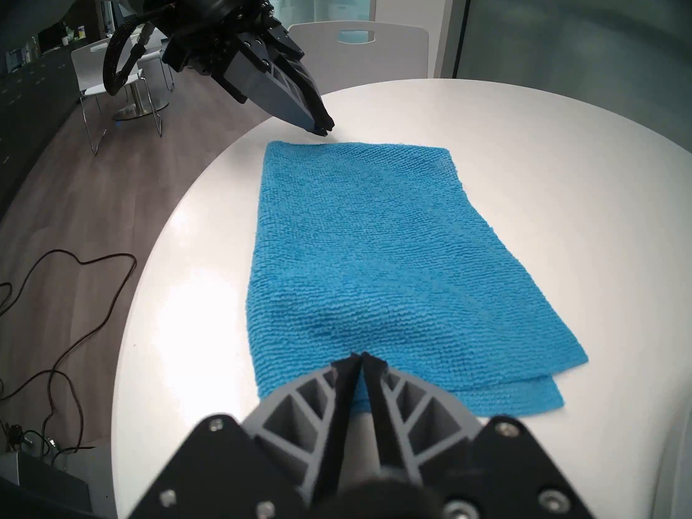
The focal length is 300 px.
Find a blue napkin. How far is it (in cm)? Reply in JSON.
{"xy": [376, 258], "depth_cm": 16.4}
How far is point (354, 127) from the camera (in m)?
0.306
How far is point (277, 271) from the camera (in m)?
0.150
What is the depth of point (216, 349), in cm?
12.6
